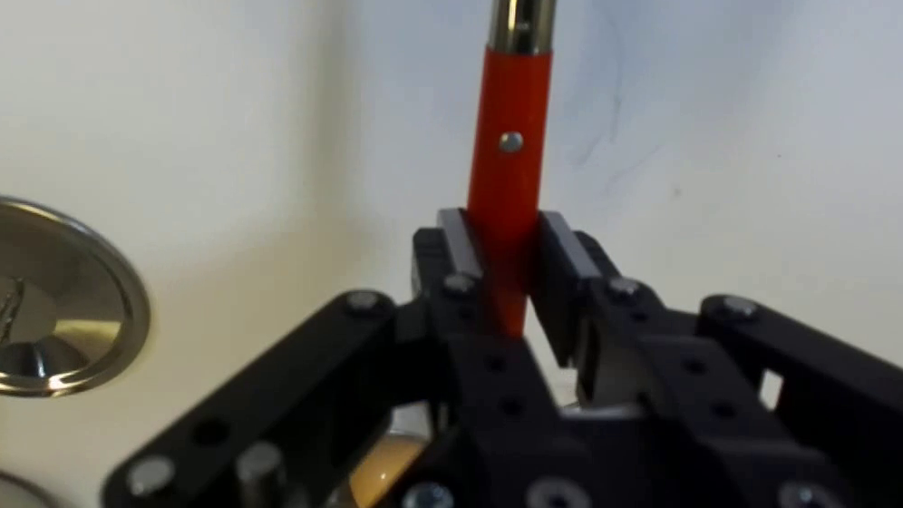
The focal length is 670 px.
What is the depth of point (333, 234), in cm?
24.4
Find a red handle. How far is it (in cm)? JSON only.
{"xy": [514, 84], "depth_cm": 14.5}
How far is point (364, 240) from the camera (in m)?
0.25
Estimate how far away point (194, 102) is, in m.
0.21
